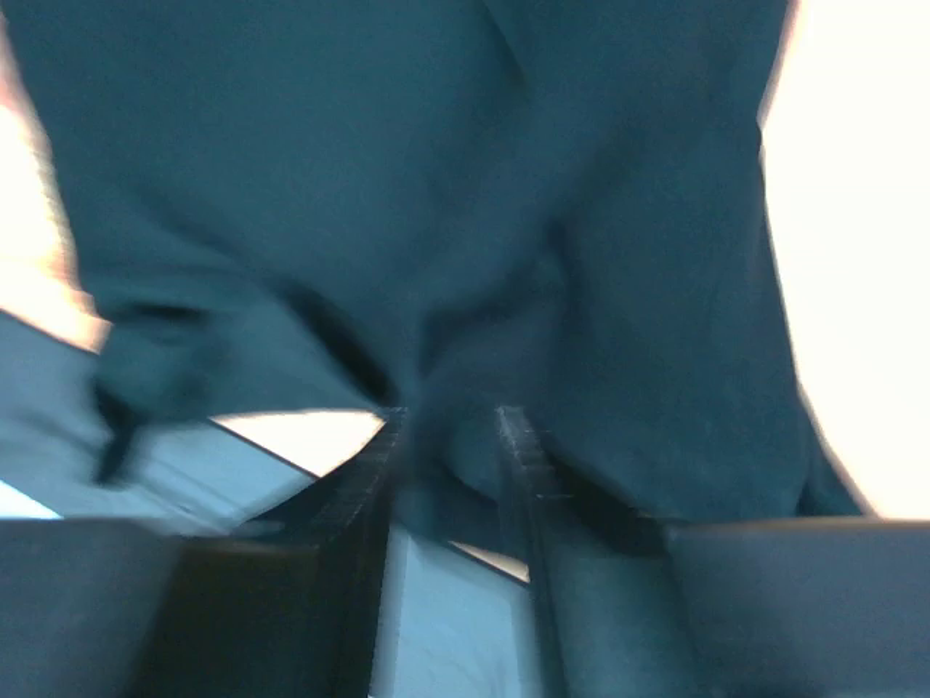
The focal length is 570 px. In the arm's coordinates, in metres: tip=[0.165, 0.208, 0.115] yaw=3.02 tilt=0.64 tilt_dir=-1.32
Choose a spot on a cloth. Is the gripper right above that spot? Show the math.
Cloth: at (446, 210)
Spot straight below the gripper: (518, 332)
Gap right in the picture: about -0.031 m
Gap up in the picture: about 0.051 m
Picture right, in the arm's axes = (cos(yaw), sin(yaw)) = (cos(3.02), sin(3.02)) = (-0.993, 0.121)
Picture up, in the arm's axes = (-sin(yaw), cos(yaw)) = (-0.121, -0.993)
Move = gap right * picture right + gap up * picture up = -0.031 * (-0.993, 0.121) + 0.051 * (-0.121, -0.993) = (0.025, -0.054) m
Goal = tip + move = (0.165, 0.208) + (0.025, -0.054) = (0.190, 0.154) m
Distance to move = sqrt(0.025^2 + (-0.054)^2) = 0.060 m
Lined up (within 0.02 m)? 0.060 >= 0.02, so no
